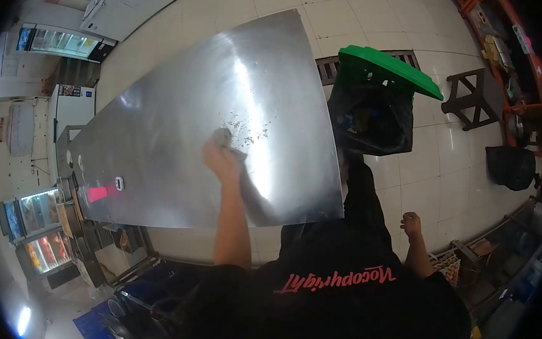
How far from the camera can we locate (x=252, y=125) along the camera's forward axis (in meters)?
0.541

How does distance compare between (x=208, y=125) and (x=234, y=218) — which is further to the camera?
(x=208, y=125)

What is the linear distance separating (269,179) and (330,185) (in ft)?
0.563

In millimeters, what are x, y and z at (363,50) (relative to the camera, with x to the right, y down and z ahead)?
(283, -358, 452)

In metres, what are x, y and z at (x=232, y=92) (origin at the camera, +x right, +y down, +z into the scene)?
(-0.117, -0.236, 0.552)

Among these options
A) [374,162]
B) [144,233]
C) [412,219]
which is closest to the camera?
[412,219]

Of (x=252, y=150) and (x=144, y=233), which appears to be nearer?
(x=252, y=150)

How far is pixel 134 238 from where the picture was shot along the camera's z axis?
169.8cm

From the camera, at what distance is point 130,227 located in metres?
1.728

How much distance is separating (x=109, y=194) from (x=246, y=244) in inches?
36.77

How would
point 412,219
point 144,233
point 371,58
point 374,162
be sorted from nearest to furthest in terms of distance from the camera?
point 371,58 → point 412,219 → point 374,162 → point 144,233

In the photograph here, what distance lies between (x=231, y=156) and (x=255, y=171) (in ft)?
0.264

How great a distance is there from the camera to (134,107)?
25.35 inches

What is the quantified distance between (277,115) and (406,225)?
0.591 metres

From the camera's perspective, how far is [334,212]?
511 mm

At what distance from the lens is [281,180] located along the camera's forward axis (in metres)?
0.540

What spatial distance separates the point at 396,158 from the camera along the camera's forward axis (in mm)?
1196

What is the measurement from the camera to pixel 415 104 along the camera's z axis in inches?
44.74

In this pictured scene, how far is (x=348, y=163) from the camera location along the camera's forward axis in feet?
3.926

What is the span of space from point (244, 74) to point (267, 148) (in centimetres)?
24.0

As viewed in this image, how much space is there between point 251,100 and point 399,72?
1.486 feet

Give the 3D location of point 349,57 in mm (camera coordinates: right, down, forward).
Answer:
(354, -498, 703)

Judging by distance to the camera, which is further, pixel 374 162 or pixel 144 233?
pixel 144 233
